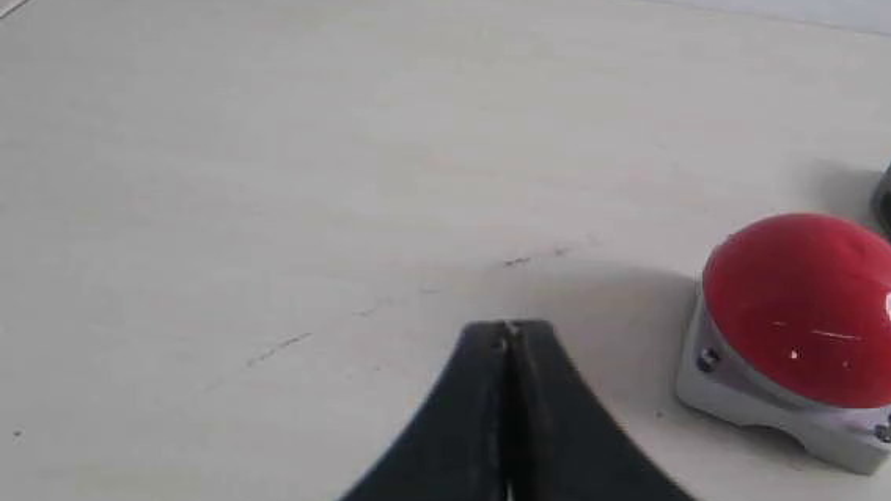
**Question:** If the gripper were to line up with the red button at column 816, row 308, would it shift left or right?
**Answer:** Right, as far as I can tell.

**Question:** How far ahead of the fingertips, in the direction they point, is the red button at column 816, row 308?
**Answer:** The red button at column 816, row 308: 139mm.

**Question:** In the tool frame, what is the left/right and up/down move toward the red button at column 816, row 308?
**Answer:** It's 110mm to the right and 69mm down in the gripper's frame.

